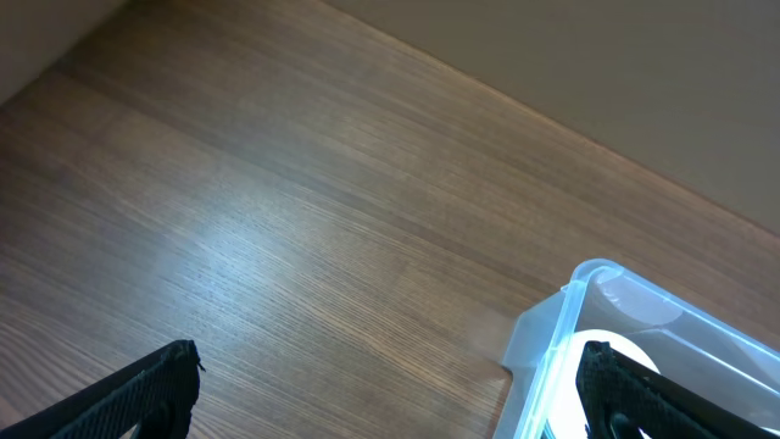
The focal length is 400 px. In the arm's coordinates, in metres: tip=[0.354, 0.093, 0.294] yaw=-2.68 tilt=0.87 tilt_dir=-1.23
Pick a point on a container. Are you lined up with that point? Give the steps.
Container: at (708, 357)
Where the gripper would land, going straight down: (340, 381)
Offset right in the picture ≈ 0.309 m
Offset up in the picture ≈ 0.019 m
Picture right, in the arm's axes = (cos(yaw), sin(yaw)) = (cos(-2.68), sin(-2.68)) = (-0.895, -0.445)
Picture up, in the arm's axes = (-sin(yaw), cos(yaw)) = (0.445, -0.895)
Move = offset right × picture right + offset up × picture up = 0.309 × (-0.895, -0.445) + 0.019 × (0.445, -0.895) = (-0.268, -0.155) m
New position = tip + move = (0.354, 0.093) + (-0.268, -0.155) = (0.086, -0.062) m
Distance to move = √((-0.268)² + (-0.155)²) = 0.310 m
Lined up (within 0.02 m)? 0.310 ≥ 0.02, so no
